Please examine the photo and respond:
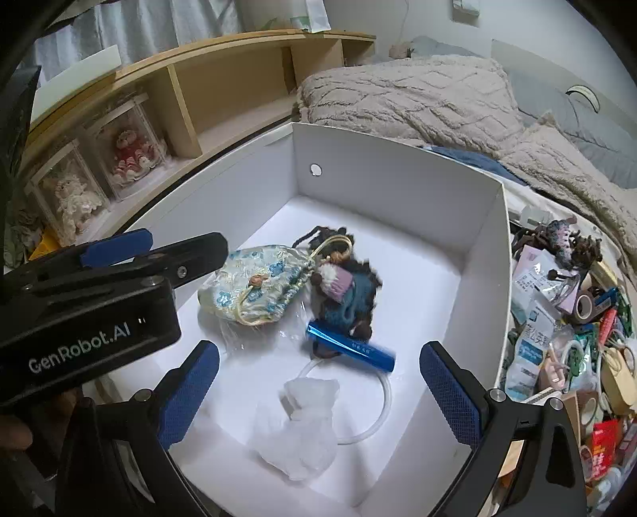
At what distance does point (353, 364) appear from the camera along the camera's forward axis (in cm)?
20.4

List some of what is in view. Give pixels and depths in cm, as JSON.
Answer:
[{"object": "white box", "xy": [484, 278], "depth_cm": 16.5}]

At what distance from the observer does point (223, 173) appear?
21.8 cm

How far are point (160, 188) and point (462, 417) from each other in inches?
21.69

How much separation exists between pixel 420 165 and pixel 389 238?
0.097 m

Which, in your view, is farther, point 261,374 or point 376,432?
point 261,374

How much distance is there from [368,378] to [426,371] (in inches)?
4.10

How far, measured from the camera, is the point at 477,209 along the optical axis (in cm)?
21.0

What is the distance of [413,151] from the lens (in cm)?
21.1

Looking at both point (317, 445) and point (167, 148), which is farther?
point (167, 148)

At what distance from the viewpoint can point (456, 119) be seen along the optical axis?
1.367ft

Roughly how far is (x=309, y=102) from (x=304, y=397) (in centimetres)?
57.3

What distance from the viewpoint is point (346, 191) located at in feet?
0.977

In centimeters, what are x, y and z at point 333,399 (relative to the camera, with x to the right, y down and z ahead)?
(1.0, 9.5, 18.0)

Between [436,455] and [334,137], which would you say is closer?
[436,455]

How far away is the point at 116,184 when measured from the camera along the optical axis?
390mm

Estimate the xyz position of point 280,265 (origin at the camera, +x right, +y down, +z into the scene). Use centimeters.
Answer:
(-3.4, -1.2, 21.6)

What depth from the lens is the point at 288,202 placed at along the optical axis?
1.101 feet
